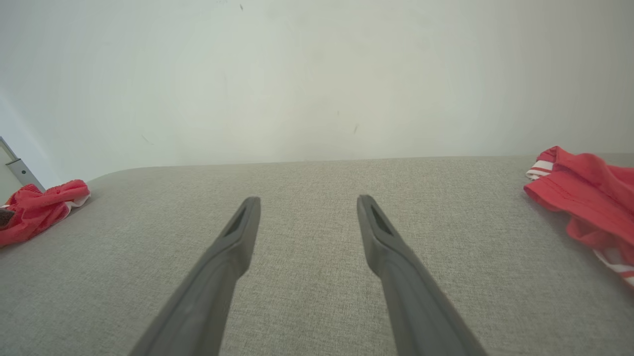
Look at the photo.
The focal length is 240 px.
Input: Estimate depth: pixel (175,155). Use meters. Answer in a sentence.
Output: From the lens, pixel (175,155) is about 0.653 m away.
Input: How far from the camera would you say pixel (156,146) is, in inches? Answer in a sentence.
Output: From the viewpoint of this photo, pixel (156,146) is 25.7 in away.
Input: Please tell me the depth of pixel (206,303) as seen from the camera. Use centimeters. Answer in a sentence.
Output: The depth of pixel (206,303) is 6.5 cm.
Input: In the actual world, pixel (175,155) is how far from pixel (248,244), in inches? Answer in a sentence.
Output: The 3D distance between pixel (175,155) and pixel (248,244) comes to 26.8 in.
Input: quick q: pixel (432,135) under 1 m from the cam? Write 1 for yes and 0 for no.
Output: 1
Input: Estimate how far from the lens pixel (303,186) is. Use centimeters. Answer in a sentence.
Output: From the viewpoint of this photo, pixel (303,186) is 29.8 cm away.
